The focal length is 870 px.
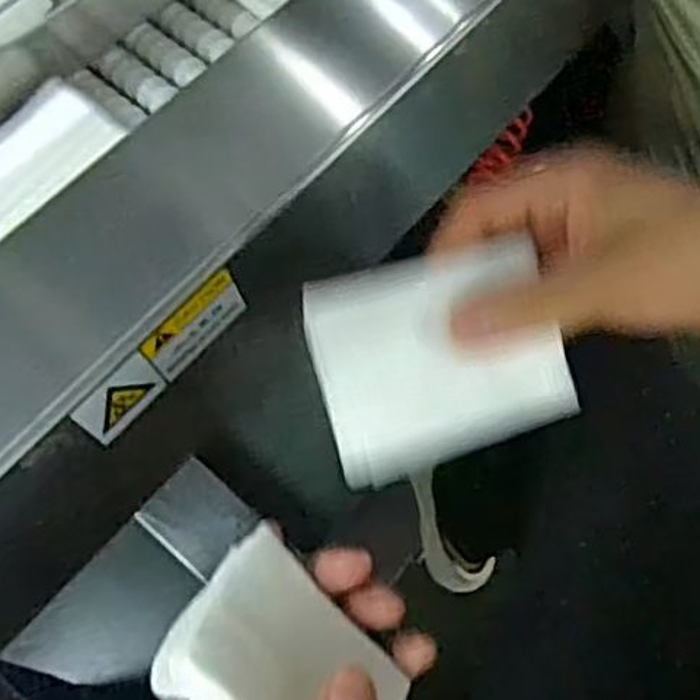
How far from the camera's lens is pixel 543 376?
0.363 metres

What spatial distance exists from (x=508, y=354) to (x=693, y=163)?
509 mm

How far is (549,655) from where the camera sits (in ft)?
2.148

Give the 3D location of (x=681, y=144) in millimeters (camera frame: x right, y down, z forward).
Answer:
(303, -187, 751)

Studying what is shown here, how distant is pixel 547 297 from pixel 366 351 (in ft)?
0.262

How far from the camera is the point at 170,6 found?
2.009 ft

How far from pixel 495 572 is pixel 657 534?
12.7 cm

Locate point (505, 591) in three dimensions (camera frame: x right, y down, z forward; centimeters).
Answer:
(12.1, 18.1, 66.9)

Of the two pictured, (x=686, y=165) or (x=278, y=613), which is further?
(x=686, y=165)

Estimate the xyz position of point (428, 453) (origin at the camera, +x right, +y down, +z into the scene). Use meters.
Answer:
(0.034, 0.041, 0.360)

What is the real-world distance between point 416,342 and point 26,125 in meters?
0.323

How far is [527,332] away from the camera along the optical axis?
362 millimetres

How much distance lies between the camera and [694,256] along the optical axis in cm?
33.3

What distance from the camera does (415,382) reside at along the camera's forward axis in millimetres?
359

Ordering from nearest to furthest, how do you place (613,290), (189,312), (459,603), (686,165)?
(613,290) → (189,312) → (459,603) → (686,165)

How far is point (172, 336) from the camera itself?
46.8 centimetres

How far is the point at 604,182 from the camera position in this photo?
0.345 meters

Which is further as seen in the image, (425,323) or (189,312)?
(189,312)

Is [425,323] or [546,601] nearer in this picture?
[425,323]

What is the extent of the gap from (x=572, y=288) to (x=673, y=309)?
42mm

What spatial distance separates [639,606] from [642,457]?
0.358 ft

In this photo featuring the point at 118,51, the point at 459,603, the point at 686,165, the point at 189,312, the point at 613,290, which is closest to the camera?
the point at 613,290

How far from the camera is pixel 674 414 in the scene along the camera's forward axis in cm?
65.8
